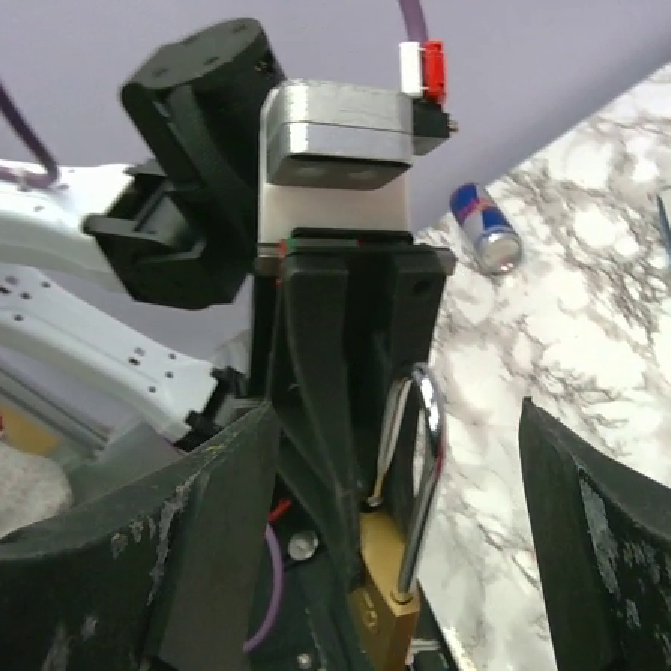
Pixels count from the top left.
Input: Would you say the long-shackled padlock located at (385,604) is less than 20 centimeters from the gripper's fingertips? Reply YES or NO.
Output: YES
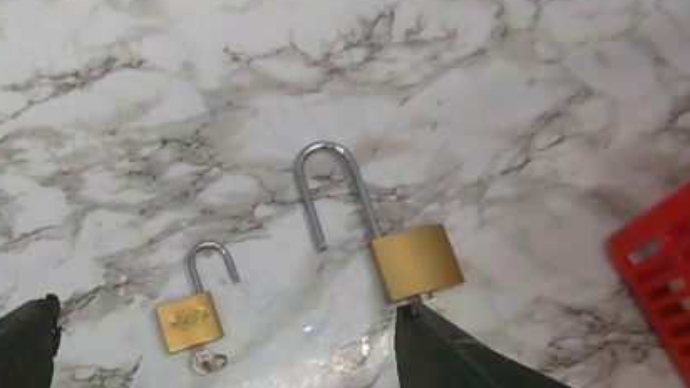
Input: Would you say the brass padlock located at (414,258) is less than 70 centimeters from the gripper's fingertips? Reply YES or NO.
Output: YES
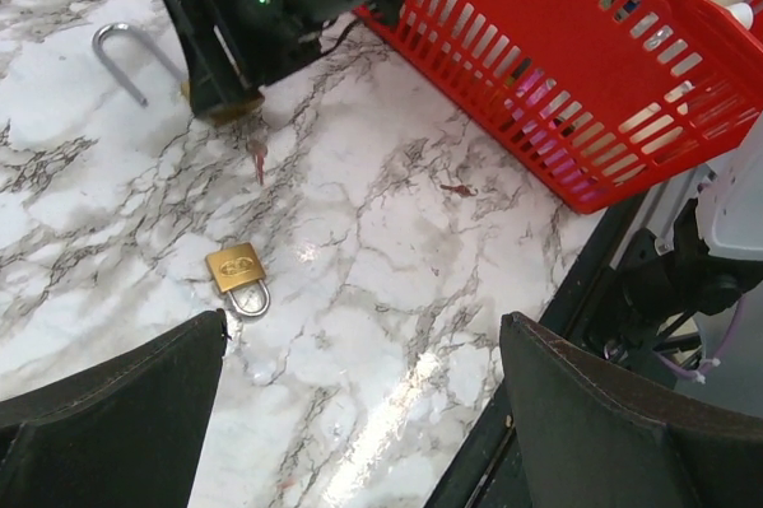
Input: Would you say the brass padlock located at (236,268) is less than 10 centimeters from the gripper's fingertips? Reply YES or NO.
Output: NO
